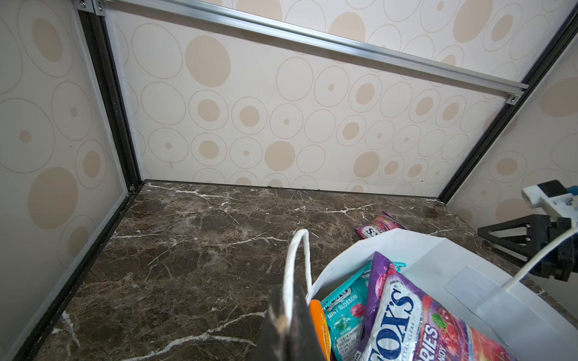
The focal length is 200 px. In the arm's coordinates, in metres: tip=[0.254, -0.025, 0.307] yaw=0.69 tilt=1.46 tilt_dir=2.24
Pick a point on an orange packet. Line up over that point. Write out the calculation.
Orange packet: at (322, 327)
Spot straight below the gripper: (284, 297)
Error right in the picture ≈ 0.048 m
Error up in the picture ≈ 0.027 m, after correcting for the viewing angle (in raw pixels, the point is below the landing spot)
Picture right, in the arm's axes = (cos(yaw), sin(yaw)) = (cos(0.69), sin(0.69)) = (0.771, 0.637)
Picture up, in the arm's axes = (-sin(yaw), cos(yaw)) = (-0.637, 0.771)
Move = error right × picture right + error up × picture up = 0.048 × (0.771, 0.637) + 0.027 × (-0.637, 0.771) = (0.020, 0.051) m
Goal = tip + move = (0.254, -0.025) + (0.020, 0.051) = (0.274, 0.026) m
Distance to move = √(0.020² + 0.051²) = 0.055 m
Lined up already (within 0.02 m)? 0.055 ≥ 0.02, so no
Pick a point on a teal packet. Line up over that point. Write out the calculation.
Teal packet: at (344, 303)
Spot straight below the gripper: (284, 297)
Error right in the picture ≈ 0.087 m
Error up in the picture ≈ 0.063 m, after correcting for the viewing angle (in raw pixels, the point is below the landing spot)
Picture right, in the arm's axes = (cos(yaw), sin(yaw)) = (cos(0.69), sin(0.69)) = (0.771, 0.637)
Picture up, in the arm's axes = (-sin(yaw), cos(yaw)) = (-0.637, 0.771)
Move = error right × picture right + error up × picture up = 0.087 × (0.771, 0.637) + 0.063 × (-0.637, 0.771) = (0.027, 0.104) m
Goal = tip + move = (0.254, -0.025) + (0.027, 0.104) = (0.281, 0.079) m
Distance to move = √(0.027² + 0.104²) = 0.107 m
Lined up already (within 0.02 m)? 0.107 ≥ 0.02, so no
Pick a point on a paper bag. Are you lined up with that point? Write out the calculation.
Paper bag: at (512, 316)
Spot straight below the gripper: (284, 297)
Error right in the picture ≈ 0.234 m
Error up in the picture ≈ 0.040 m, after correcting for the viewing angle (in raw pixels, the point is below the landing spot)
Picture right, in the arm's axes = (cos(yaw), sin(yaw)) = (cos(0.69), sin(0.69)) = (0.771, 0.637)
Picture up, in the arm's axes = (-sin(yaw), cos(yaw)) = (-0.637, 0.771)
Move = error right × picture right + error up × picture up = 0.234 × (0.771, 0.637) + 0.040 × (-0.637, 0.771) = (0.155, 0.180) m
Goal = tip + move = (0.254, -0.025) + (0.155, 0.180) = (0.409, 0.155) m
Distance to move = √(0.155² + 0.180²) = 0.238 m
Lined up (within 0.02 m)? 0.238 ≥ 0.02, so no
